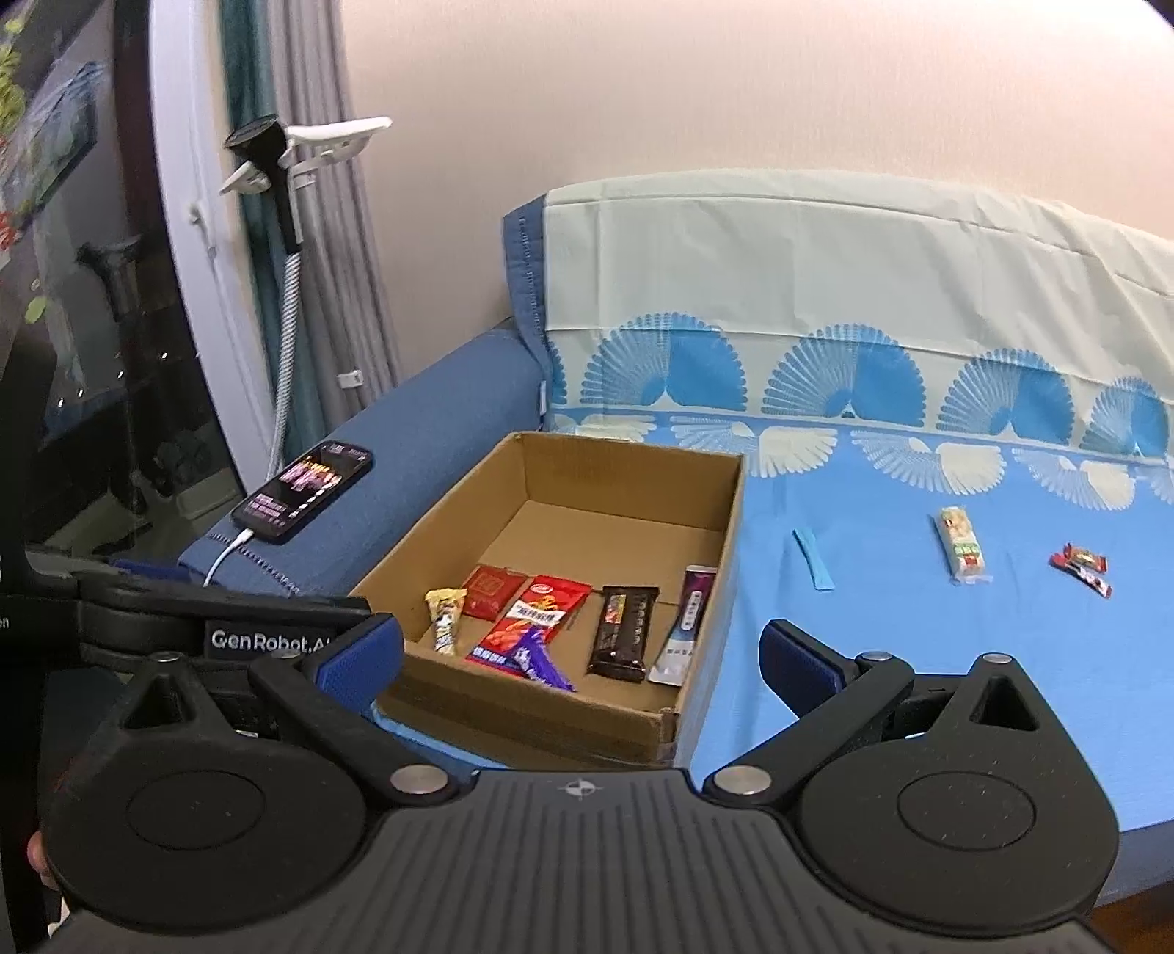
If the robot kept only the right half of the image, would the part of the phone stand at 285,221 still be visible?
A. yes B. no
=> B. no
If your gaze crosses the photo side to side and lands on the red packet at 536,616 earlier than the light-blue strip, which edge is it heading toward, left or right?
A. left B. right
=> B. right
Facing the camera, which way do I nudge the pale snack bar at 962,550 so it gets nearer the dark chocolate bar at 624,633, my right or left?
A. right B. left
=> A. right
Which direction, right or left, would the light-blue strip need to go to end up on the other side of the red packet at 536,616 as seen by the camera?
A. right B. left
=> B. left
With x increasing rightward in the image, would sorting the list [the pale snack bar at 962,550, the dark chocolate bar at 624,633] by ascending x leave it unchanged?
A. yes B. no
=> B. no
